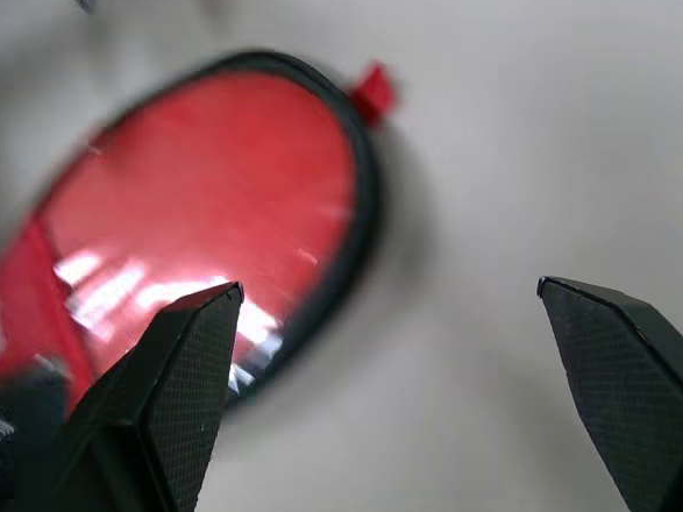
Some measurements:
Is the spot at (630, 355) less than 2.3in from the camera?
no
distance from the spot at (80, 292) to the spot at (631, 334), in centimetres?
roughly 21.8cm
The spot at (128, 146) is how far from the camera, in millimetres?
roughly 235mm
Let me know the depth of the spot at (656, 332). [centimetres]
roughly 7.1cm
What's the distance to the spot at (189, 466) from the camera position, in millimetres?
roughly 72mm
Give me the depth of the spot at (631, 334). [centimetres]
roughly 7.2cm
